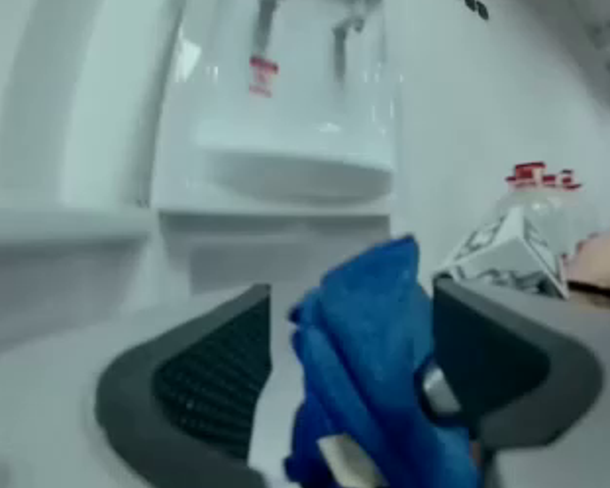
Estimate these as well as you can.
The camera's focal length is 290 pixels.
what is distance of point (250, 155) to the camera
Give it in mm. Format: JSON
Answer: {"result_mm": 239}
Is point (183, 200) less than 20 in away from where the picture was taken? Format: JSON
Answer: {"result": true}
